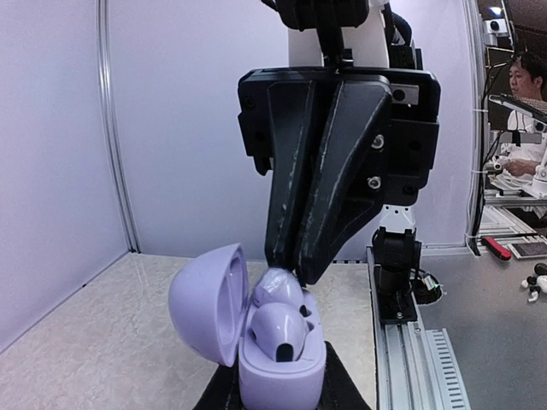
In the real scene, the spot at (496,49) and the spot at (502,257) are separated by 518 mm, point to point.
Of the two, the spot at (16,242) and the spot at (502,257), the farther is the spot at (502,257).
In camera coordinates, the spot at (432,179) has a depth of 686 mm.
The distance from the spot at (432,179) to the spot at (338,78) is 672 mm.
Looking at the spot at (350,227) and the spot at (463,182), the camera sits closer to the spot at (350,227).
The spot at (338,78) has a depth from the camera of 123 mm.
